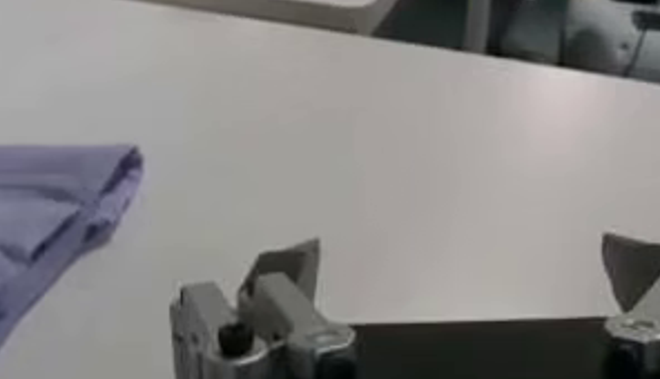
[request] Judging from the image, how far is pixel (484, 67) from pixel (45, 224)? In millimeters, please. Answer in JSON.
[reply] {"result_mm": 335}
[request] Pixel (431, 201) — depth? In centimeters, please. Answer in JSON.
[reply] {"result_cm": 43.8}
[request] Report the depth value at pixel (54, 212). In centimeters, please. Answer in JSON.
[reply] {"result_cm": 43.8}
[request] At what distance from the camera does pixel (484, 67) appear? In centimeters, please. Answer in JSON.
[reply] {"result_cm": 58.7}
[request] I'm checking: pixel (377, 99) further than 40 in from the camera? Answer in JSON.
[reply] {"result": false}
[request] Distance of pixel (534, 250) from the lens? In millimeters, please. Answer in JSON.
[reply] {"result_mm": 397}
